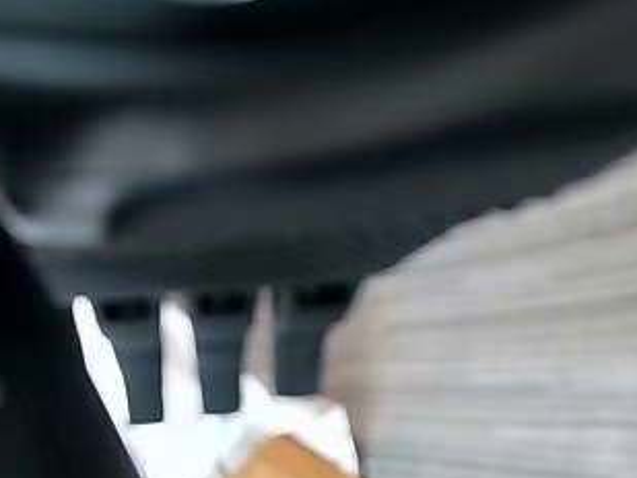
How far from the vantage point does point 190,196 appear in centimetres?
6.1

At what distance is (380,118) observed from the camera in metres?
0.059

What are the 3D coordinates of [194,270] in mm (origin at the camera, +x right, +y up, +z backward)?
(-16, -4, -82)

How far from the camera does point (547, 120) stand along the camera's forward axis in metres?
0.065

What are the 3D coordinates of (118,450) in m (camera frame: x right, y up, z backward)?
(-0.025, -0.027, -0.073)

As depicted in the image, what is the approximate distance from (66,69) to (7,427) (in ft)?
0.121

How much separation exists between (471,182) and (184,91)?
31 millimetres

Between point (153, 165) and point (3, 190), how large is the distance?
14 millimetres

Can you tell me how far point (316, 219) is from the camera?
6.8 centimetres

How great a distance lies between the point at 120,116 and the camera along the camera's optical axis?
0.053 m

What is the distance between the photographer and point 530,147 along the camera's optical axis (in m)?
0.067

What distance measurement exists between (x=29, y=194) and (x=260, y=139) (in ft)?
0.073

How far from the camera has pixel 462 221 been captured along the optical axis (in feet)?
0.244

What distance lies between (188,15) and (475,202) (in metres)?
0.036

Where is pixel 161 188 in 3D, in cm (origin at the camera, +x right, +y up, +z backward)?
(-1.5, 0.5, -5.9)

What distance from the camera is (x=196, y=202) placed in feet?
0.202

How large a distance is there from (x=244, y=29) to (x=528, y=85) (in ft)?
0.084

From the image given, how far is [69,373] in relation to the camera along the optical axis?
7.0cm
